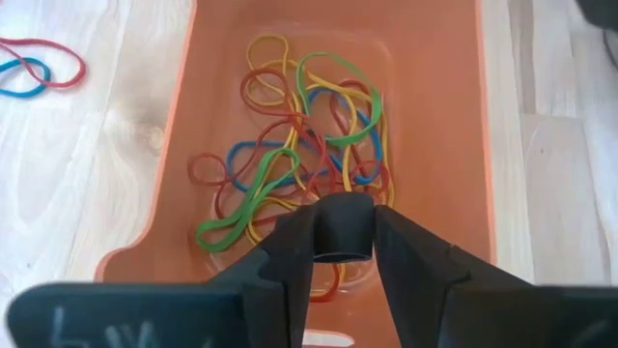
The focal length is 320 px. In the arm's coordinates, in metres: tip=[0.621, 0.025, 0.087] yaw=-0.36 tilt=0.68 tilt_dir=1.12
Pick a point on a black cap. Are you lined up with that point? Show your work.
Black cap: at (344, 217)
Where the gripper would land, going straight down: (339, 227)
Gap right in the image ≈ 0.000 m
Gap up in the image ≈ 0.001 m
Image right, in the arm's axes = (cos(yaw), sin(yaw)) = (cos(-0.36), sin(-0.36)) = (0.936, -0.352)
Image up, in the arm's axes = (-sin(yaw), cos(yaw)) = (0.352, 0.936)
Move = gap right · image right + gap up · image up = 0.000 · (0.936, -0.352) + 0.001 · (0.352, 0.936) = (0.000, 0.001) m
New position = tip + move = (0.621, 0.025) + (0.000, 0.001) = (0.621, 0.026) m
Distance to move = √(0.000² + 0.001²) = 0.001 m
Lined up (within 0.02 m)? 0.001 < 0.02, so yes
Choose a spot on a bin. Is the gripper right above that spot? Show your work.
Bin: at (174, 145)
Where the gripper would land, going straight down: (339, 227)
Gap right in the image ≈ -0.074 m
Gap up in the image ≈ 0.044 m
Image right, in the arm's axes = (cos(yaw), sin(yaw)) = (cos(-0.36), sin(-0.36)) = (0.936, -0.352)
Image up, in the arm's axes = (-sin(yaw), cos(yaw)) = (0.352, 0.936)
Move = gap right · image right + gap up · image up = -0.074 · (0.936, -0.352) + 0.044 · (0.352, 0.936) = (-0.054, 0.067) m
New position = tip + move = (0.621, 0.025) + (-0.054, 0.067) = (0.567, 0.092) m
Distance to move = √((-0.054)² + 0.067²) = 0.086 m
Lined up (within 0.02 m)? 0.086 ≥ 0.02, so no
